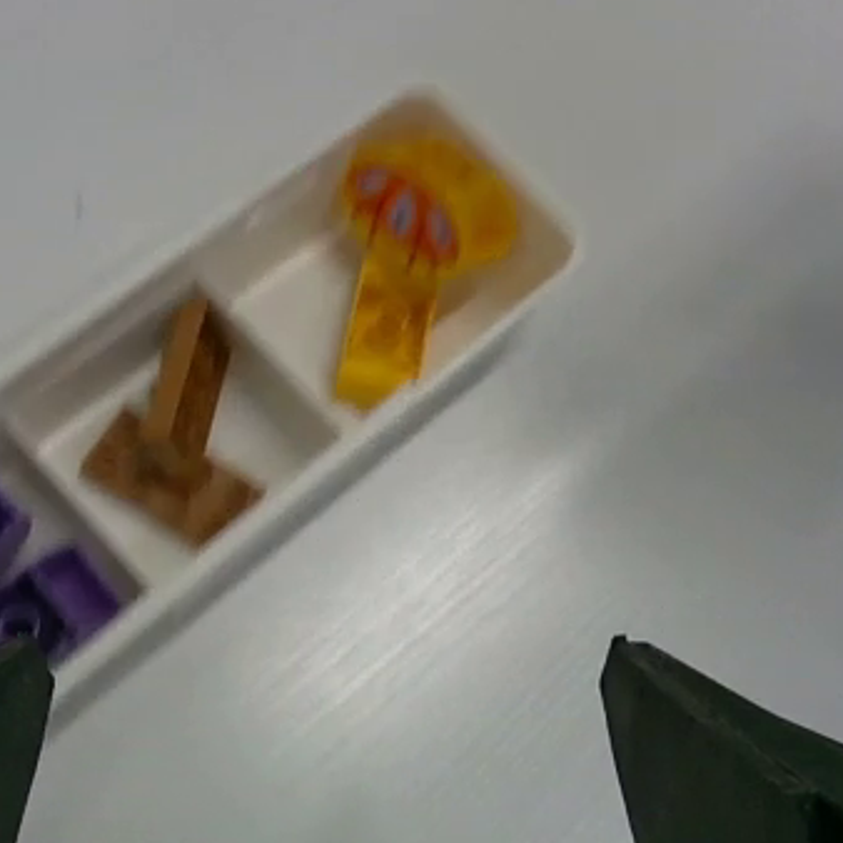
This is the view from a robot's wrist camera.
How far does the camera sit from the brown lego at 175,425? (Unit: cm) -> 34.7 cm
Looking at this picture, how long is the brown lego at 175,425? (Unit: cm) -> 6.5 cm
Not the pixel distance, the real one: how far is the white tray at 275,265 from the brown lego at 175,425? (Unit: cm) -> 9.6 cm
